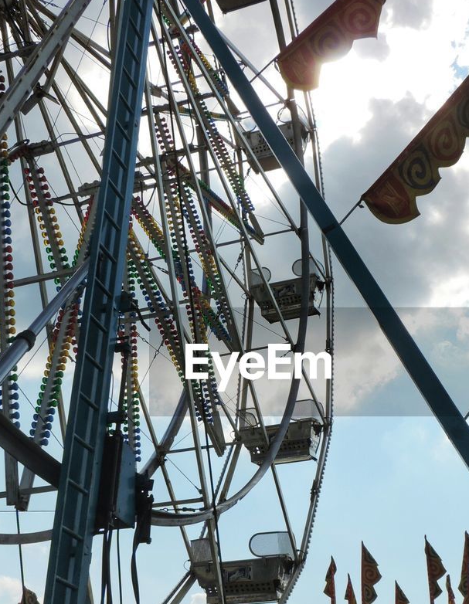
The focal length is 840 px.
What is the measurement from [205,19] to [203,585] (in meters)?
9.23

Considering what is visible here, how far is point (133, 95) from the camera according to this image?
9.66 meters

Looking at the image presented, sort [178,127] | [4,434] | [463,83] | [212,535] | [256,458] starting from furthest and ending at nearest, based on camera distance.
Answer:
[256,458] → [178,127] → [212,535] → [463,83] → [4,434]

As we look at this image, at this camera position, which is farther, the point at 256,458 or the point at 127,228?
the point at 256,458

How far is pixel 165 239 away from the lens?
39.3 ft

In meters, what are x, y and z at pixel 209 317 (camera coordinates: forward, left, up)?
(15.54, 0.47, -0.30)

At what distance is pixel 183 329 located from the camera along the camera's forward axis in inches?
474

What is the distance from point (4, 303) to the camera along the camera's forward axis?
10848 mm

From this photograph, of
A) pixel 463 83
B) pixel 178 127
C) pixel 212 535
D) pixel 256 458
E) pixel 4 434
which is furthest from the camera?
pixel 256 458

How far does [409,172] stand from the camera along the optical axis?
9587 millimetres

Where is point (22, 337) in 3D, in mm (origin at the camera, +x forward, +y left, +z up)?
(7643, 1911, -330)

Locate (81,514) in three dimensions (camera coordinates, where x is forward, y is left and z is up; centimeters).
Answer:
(703, 129, -180)

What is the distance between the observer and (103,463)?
24.3 ft

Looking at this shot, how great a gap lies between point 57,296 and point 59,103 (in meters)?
7.51

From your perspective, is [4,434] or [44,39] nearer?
[4,434]

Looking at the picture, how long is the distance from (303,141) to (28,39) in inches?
294

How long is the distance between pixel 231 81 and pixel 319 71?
156 centimetres

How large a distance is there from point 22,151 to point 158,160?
2451mm

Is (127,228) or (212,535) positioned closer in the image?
(127,228)

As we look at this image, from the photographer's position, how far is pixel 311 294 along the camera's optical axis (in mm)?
18478

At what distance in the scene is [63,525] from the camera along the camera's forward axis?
6843 millimetres

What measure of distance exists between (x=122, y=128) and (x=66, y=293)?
7.05ft

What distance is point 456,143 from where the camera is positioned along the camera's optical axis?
9608 mm
